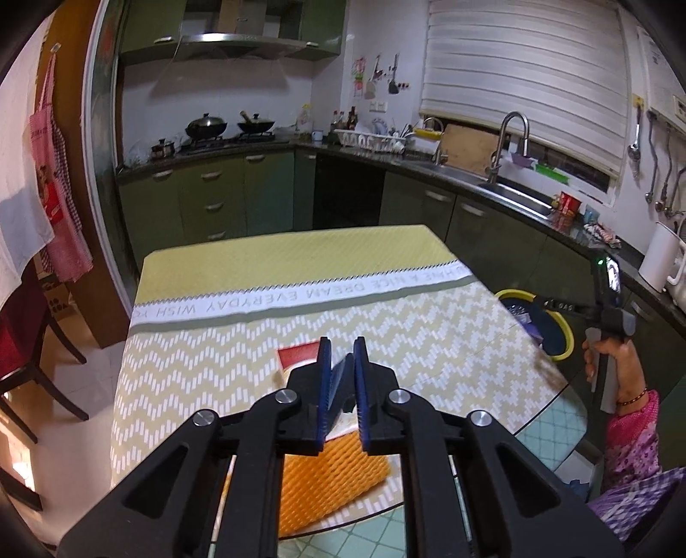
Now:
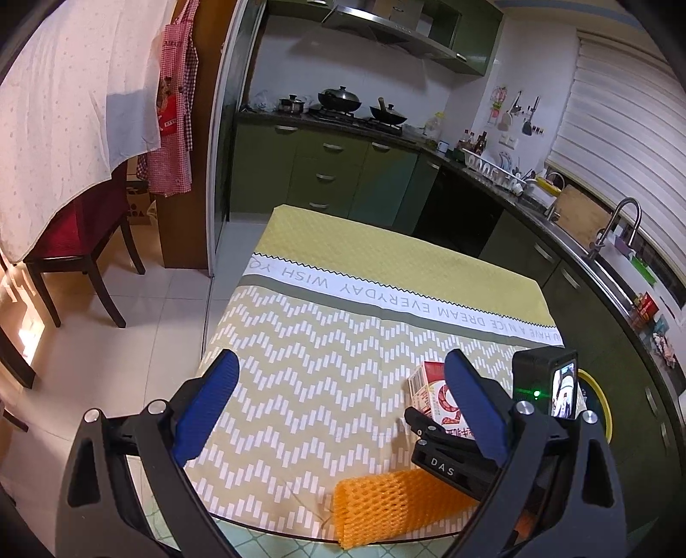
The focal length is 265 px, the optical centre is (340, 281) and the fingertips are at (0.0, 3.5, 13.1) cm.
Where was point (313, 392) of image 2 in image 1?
[193, 408]
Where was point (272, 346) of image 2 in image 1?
[156, 380]
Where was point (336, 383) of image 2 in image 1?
[212, 394]
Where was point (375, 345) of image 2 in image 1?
[242, 349]
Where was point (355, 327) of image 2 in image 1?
[222, 339]
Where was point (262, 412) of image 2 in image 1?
[158, 438]
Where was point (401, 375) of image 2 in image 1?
[272, 369]
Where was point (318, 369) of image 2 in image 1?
[194, 388]
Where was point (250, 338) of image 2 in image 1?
[138, 380]
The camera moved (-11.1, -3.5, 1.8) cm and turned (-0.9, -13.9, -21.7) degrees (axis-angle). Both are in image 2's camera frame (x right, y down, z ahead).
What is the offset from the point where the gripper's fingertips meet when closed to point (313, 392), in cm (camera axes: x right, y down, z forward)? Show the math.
Same point in image 1: (193, 408)
Lens distortion: too large to triangulate
Depth by eye ≈ 24.7 cm
Right of the camera ≈ -2.8 cm
Down from the camera ≈ 11.1 cm
Offset = (right, down, depth) - fingertips = (-2.8, 11.1, 24.7) - (0.0, 3.5, 13.1) = (-2.8, 7.6, 11.6) cm
Would the fingertips close on that exact spot? no
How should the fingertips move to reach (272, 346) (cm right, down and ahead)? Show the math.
Same point in image 1: (156, 380)
Lens distortion: too large to triangulate
Depth by eye ≈ 27.7 cm
Right of the camera ≈ -7.4 cm
Down from the camera ≈ 7.1 cm
Offset = (right, down, depth) - fingertips = (-7.4, 7.1, 27.7) - (0.0, 3.5, 13.1) = (-7.4, 3.6, 14.6) cm
Would the fingertips close on that exact spot? no
